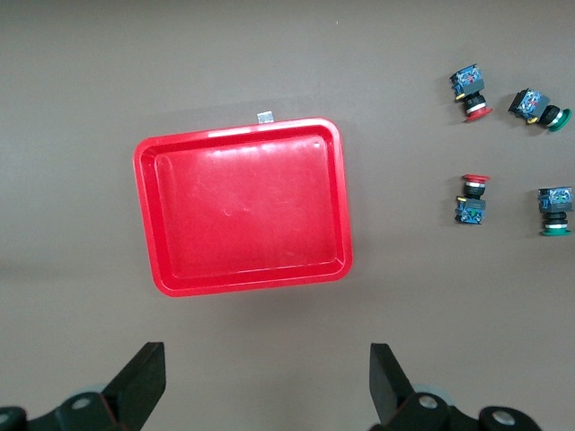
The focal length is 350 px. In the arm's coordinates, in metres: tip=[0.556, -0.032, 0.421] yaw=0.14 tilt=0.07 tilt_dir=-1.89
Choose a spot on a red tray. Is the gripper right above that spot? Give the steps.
Red tray: at (242, 206)
Where the gripper would land: (292, 217)
Offset right in the image: about -0.084 m
Offset up in the image: about 0.020 m
Image right, in the arm's axes = (cos(yaw), sin(yaw)) = (cos(0.14), sin(0.14)) = (0.990, 0.140)
Image up, in the arm's axes = (-sin(yaw), cos(yaw)) = (-0.140, 0.990)
Move = offset right * image right + offset up * image up = -0.084 * (0.990, 0.140) + 0.020 * (-0.140, 0.990) = (-0.086, 0.008) m
Target = tip + move = (0.556, -0.032) + (-0.086, 0.008) = (0.470, -0.024) m
Distance to move = sqrt((-0.086)^2 + 0.008^2) = 0.086 m
Lined up (within 0.02 m)? 0.086 >= 0.02, so no
